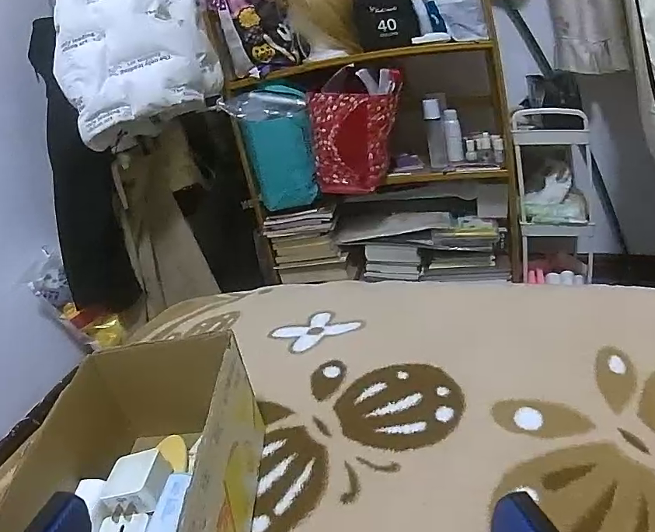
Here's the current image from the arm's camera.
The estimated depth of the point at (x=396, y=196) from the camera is 1244 millimetres.
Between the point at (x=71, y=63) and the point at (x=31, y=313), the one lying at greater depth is the point at (x=31, y=313).
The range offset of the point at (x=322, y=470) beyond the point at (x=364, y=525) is 57 millimetres.
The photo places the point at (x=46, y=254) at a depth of 1215 millimetres.
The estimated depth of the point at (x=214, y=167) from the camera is 1356 millimetres.
